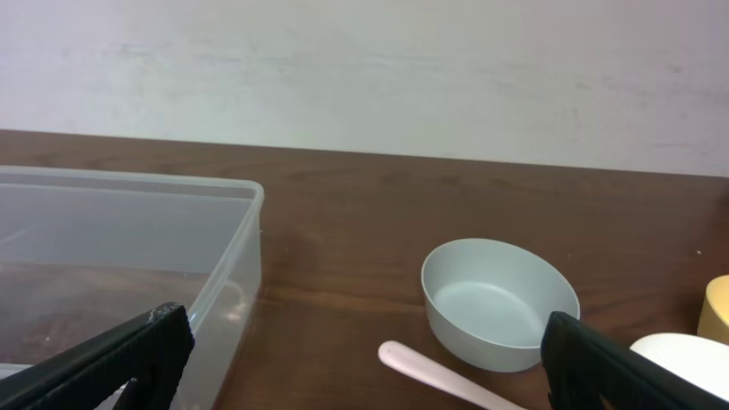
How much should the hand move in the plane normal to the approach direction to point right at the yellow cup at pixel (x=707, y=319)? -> right 27.0 cm, then down 13.0 cm
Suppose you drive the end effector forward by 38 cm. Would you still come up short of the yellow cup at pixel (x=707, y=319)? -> no
